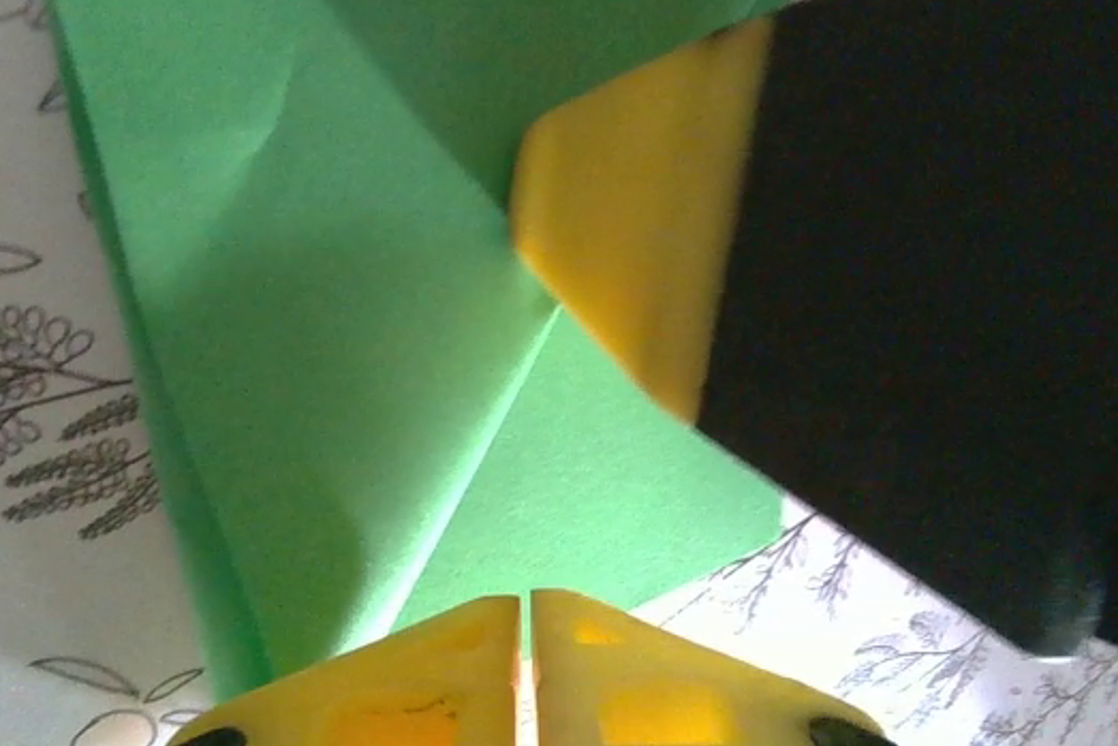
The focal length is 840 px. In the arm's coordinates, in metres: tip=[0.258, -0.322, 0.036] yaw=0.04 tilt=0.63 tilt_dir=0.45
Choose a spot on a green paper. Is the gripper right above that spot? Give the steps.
Green paper: at (321, 16)
Spot straight below the gripper: (444, 563)
Gap right in the picture ≈ -0.013 m
Gap up in the picture ≈ 0.067 m
Picture right, in the arm's axes = (cos(yaw), sin(yaw)) = (cos(0.04), sin(0.04)) = (0.999, 0.040)
Picture up, in the arm's axes = (-sin(yaw), cos(yaw)) = (-0.040, 0.999)
Move = gap right · picture right + gap up · picture up = -0.013 · (0.999, 0.040) + 0.067 · (-0.040, 0.999) = (-0.016, 0.066) m
New position = tip + move = (0.258, -0.322) + (-0.016, 0.066) = (0.242, -0.256) m
Length of the move = √((-0.016)² + 0.066²) = 0.068 m
Lined up (within 0.02 m)? 0.068 ≥ 0.02, so no
